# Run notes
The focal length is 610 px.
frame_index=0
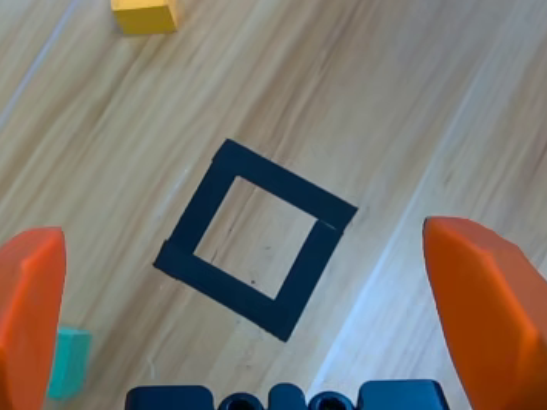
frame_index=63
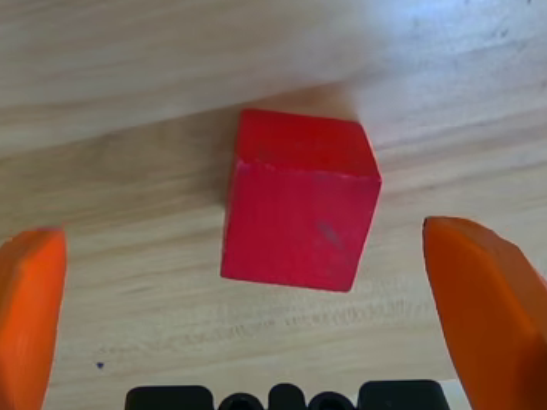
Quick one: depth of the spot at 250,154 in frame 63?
0.170 m.
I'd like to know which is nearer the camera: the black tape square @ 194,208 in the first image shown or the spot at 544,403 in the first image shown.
The spot at 544,403 in the first image shown.
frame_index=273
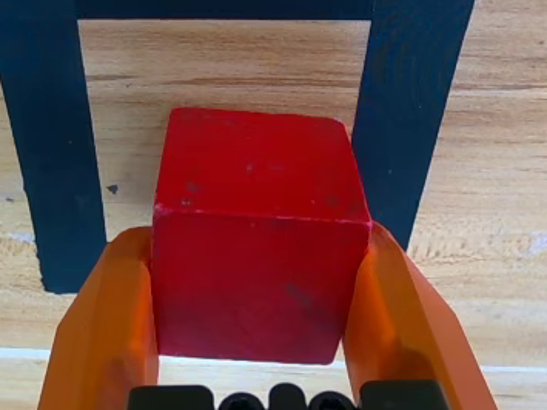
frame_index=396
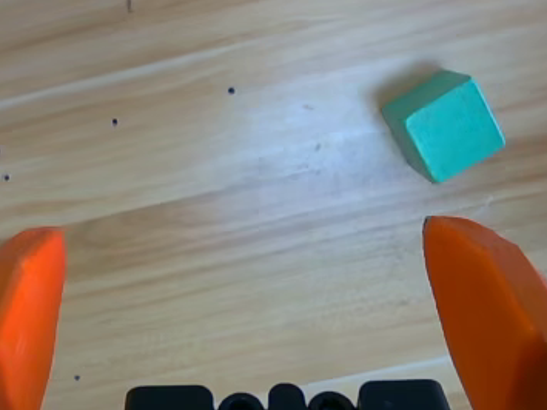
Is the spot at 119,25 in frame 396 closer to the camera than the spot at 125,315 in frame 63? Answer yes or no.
No.
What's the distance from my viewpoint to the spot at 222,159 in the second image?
0.209 m.
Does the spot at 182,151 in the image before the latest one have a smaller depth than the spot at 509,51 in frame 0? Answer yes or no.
Yes.
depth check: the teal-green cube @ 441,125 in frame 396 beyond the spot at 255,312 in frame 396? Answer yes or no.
No.
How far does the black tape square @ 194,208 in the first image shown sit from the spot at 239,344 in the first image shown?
0.096 m.
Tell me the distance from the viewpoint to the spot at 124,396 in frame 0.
0.392 m.
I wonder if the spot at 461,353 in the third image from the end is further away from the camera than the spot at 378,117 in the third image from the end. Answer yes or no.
No.
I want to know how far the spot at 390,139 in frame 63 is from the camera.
0.207 m.
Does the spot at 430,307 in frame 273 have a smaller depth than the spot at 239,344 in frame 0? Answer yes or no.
Yes.
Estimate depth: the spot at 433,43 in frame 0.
0.438 m.
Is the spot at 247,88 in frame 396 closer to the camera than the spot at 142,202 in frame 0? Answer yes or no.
Yes.
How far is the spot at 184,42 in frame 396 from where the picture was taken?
0.326 m.
